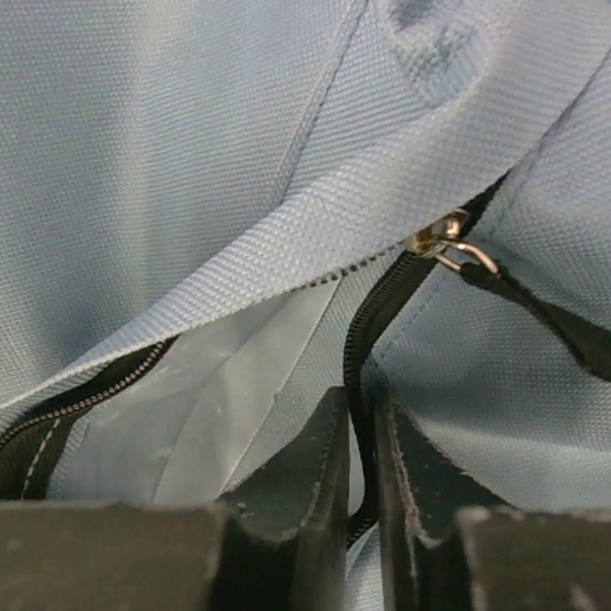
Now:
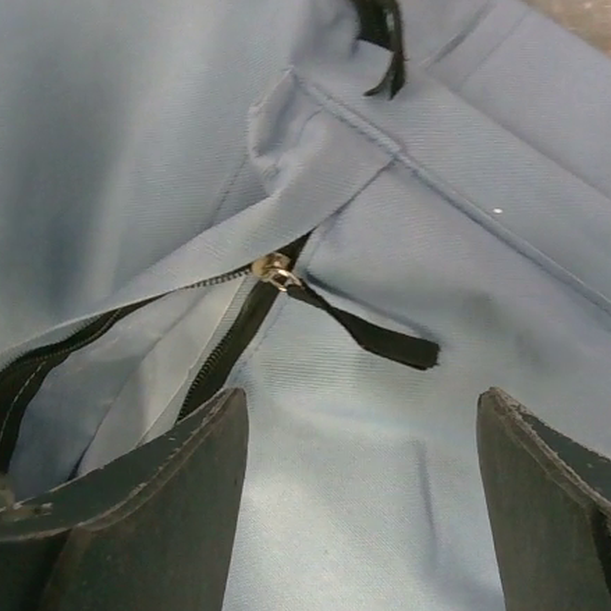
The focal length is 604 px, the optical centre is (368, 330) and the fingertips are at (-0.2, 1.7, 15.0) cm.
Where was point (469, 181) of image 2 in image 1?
out of view
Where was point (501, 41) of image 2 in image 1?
out of view
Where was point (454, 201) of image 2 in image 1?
out of view
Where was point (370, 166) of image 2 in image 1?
[604, 24]
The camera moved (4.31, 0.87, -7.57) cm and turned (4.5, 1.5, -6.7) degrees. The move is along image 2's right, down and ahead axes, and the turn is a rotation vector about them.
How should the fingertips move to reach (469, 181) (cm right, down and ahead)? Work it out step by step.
Match in image 1: out of view, so can't triangulate
Estimated depth ≈ 19.2 cm
Right of the camera = (x - centre x) · depth / focal length = (469 - 368) · 19.2 / 604 = 3.2 cm
Down from the camera = (y - centre y) · depth / focal length = (181 - 330) · 19.2 / 604 = -4.7 cm
Offset = (right, down, depth) - fingertips = (3.2, -4.7, 19.2) - (-0.2, 1.7, 15.0) = (3.4, -6.4, 4.2) cm
Would closing now pinch that exact spot? no
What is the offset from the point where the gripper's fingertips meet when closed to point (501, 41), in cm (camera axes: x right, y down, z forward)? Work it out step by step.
Match in image 1: out of view, so can't triangulate
Estimated depth ≈ 22.2 cm
Right of the camera = (x - centre x) · depth / focal length = (501 - 368) · 22.2 / 604 = 4.9 cm
Down from the camera = (y - centre y) · depth / focal length = (41 - 330) · 22.2 / 604 = -10.6 cm
Offset = (right, down, depth) - fingertips = (4.9, -10.6, 22.2) - (-0.2, 1.7, 15.0) = (5.1, -12.3, 7.2) cm
Would closing now pinch that exact spot? no
